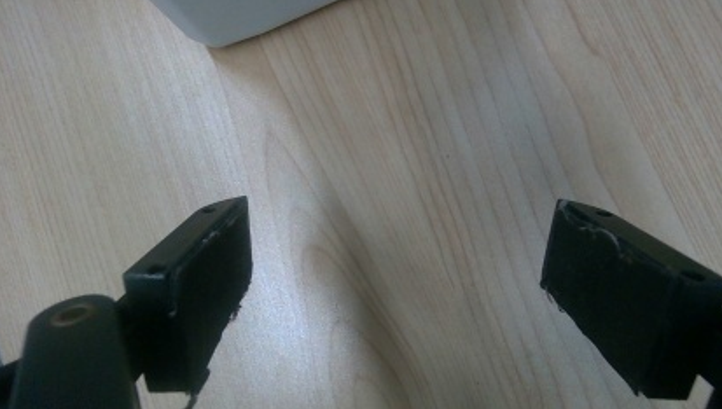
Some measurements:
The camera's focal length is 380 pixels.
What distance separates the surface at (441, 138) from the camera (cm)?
14.5 centimetres.
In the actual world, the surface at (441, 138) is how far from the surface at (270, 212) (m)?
0.071 metres.
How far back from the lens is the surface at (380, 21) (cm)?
14.9 centimetres.
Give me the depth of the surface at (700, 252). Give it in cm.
13.8 centimetres.
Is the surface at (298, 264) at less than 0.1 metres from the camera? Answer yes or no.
No.
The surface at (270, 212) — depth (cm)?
14.5 centimetres.
